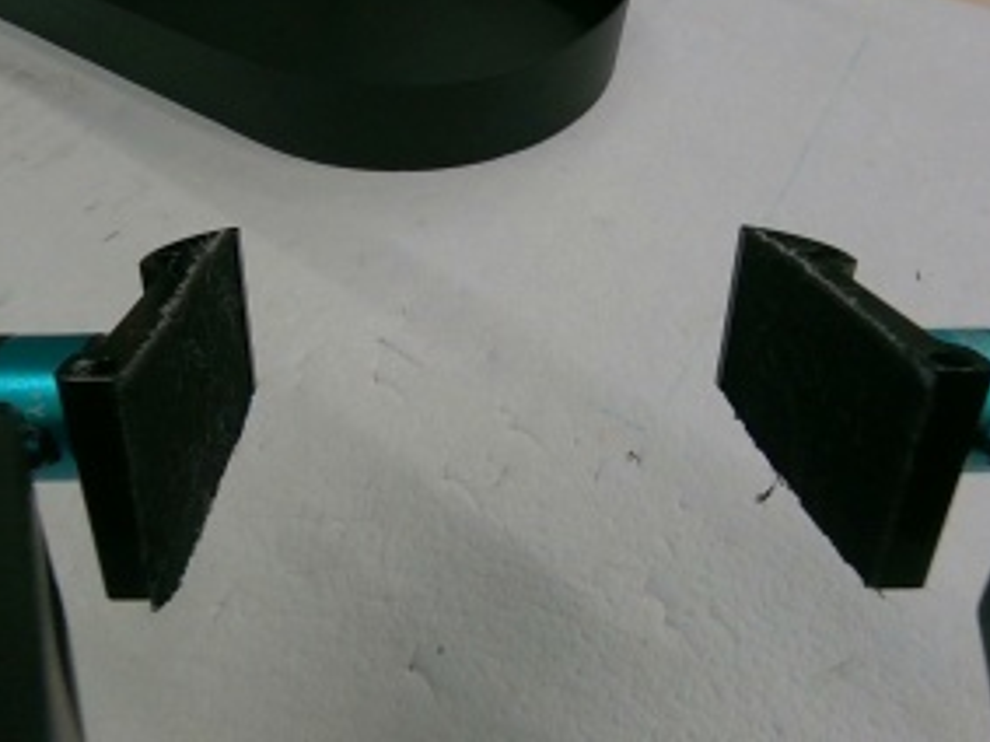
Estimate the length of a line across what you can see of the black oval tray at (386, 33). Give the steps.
Actual size ≈ 19.6 cm
Opposite edges: (43, 35), (617, 35)
Apparent size = 617 - 43 = 574 px
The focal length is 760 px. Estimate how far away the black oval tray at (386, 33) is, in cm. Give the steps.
Depth = focal length × actual size / apparent size = 760 × 19.6 / 574 = 26.0 cm
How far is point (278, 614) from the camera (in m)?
0.142
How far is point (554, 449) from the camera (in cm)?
16.5
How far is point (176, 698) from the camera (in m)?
0.133
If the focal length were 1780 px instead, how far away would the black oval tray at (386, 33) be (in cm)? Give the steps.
Depth = focal length × actual size / apparent size = 1780 × 19.6 / 574 = 60.8 cm
